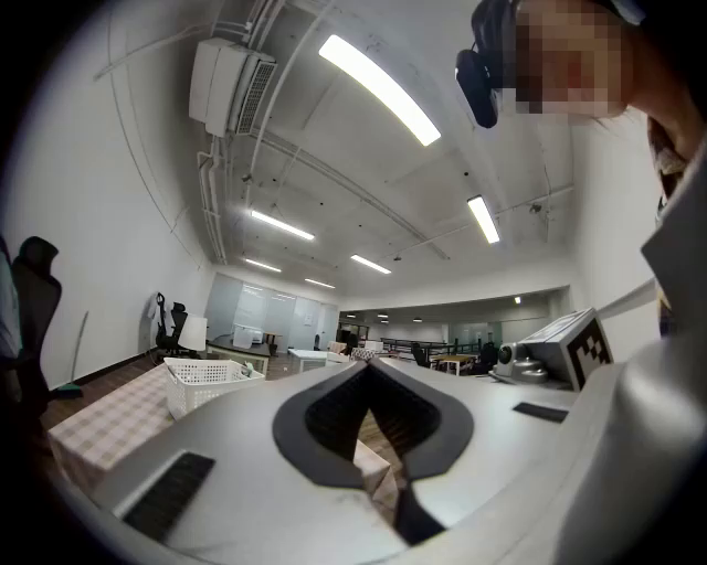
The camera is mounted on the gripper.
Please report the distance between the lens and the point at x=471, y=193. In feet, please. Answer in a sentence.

It's about 6.8 ft away.

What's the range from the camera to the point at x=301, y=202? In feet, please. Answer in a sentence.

It's 10.0 ft away.

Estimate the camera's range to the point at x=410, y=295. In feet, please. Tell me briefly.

15.1 ft, roughly.

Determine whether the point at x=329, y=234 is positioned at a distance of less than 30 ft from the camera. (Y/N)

Y

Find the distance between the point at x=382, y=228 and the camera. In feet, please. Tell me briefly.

Somewhere near 11.6 ft.

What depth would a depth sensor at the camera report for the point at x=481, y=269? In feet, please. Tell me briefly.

10.9 ft from the camera.

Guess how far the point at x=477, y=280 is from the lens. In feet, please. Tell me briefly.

11.0 ft, roughly.

